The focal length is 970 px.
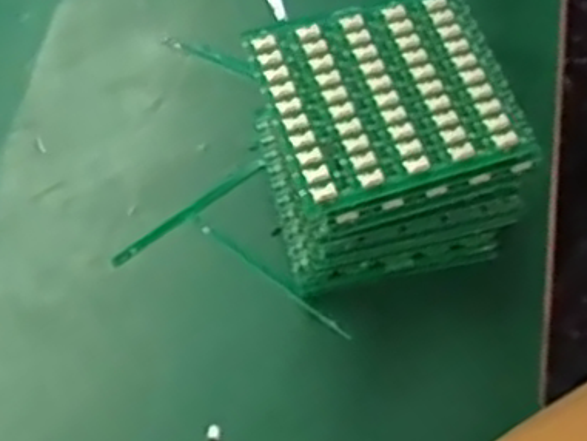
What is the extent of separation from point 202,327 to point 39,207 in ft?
0.295

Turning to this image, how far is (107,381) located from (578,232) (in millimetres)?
502

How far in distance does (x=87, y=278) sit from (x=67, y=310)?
0.60 inches

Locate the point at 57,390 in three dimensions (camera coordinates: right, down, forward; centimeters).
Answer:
(-9.1, 6.6, 39.6)

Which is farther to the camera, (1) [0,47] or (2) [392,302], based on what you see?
(1) [0,47]

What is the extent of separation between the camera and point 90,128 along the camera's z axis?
447 mm

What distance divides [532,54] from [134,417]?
265mm

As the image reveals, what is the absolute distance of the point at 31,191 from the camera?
0.433 meters

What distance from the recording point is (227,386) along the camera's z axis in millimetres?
397

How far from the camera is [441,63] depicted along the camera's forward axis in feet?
1.213

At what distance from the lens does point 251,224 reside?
433mm

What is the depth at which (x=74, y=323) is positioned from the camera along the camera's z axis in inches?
16.03

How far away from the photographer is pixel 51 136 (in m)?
0.445

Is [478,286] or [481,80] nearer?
[481,80]

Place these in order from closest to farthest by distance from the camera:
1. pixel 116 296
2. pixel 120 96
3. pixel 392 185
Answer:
pixel 392 185 < pixel 116 296 < pixel 120 96

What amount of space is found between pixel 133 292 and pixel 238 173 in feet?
0.228

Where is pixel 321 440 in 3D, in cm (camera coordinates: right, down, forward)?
(1.1, 8.6, 39.1)

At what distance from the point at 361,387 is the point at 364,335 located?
0.87 inches

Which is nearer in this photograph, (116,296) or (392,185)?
(392,185)

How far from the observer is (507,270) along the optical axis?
1.360ft

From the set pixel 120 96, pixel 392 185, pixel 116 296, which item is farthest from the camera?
pixel 120 96

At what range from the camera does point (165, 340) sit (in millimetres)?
405

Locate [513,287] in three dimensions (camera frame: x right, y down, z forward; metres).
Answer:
(0.095, 0.029, 0.414)
